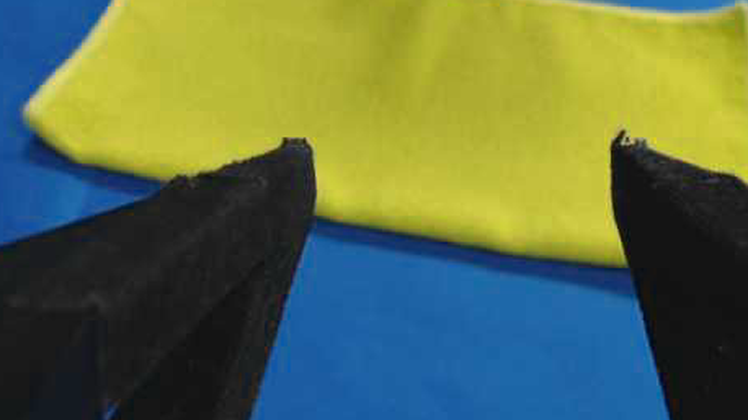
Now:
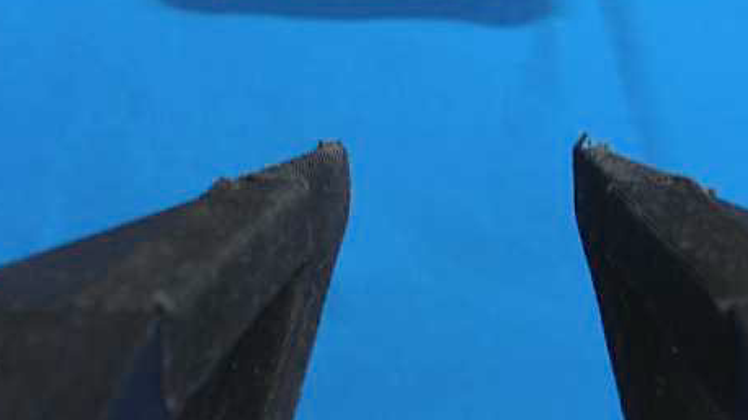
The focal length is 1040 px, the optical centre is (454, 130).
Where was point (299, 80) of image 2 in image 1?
[476, 387]
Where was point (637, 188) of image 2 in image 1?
on the gripper
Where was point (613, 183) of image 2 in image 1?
on the gripper
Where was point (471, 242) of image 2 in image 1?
out of view
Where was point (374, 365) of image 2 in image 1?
out of view
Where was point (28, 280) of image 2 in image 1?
on the gripper
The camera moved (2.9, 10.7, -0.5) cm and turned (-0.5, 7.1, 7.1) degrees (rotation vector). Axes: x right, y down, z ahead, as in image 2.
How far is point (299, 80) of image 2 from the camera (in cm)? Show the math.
Same point in image 1: (476, 387)
Lens distortion: small
With the camera's turn undone = (476, 387) rotated by (0.5, -7.1, -7.1) degrees = (378, 382)
Disparity in y = 382 - 80 = 302 px
Pixels from centre = 382 - 130 = 252 px
Depth = (focal length * move down - pixels from centre * move ahead) / disparity = (1040 * 10.7 - 252 * (-0.5)) / 302 = (11128 - (-126)) / 302 = 11254 / 302 = 37.3 cm
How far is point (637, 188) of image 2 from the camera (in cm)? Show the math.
Same point in image 1: it moves with the camera, so can't triangulate
Estimated depth ~ 12.4 cm
